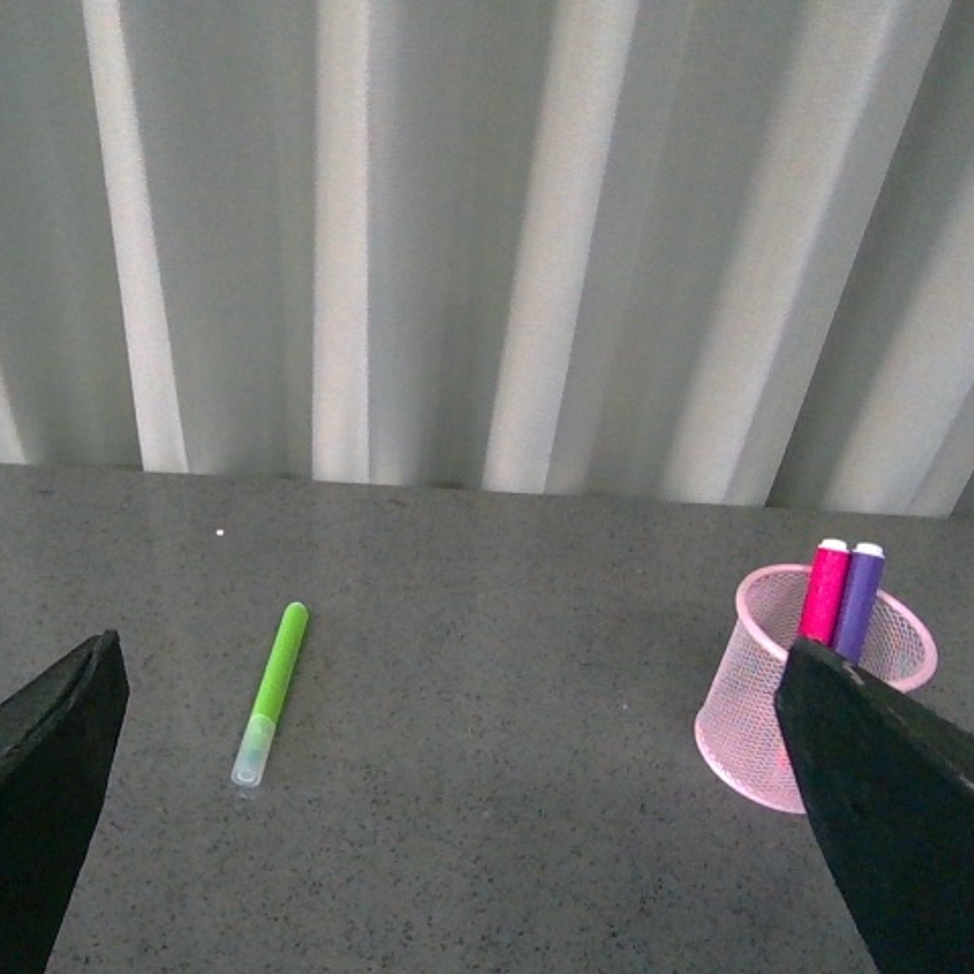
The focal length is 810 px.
The purple pen at (865, 559) lies to the gripper's right.
Projected onto the approach axis, the distance from the fingertips to the purple pen at (865, 559) comes to 23.2cm.
Straight-line range from the fingertips to the pink pen at (824, 593): 34.9cm.
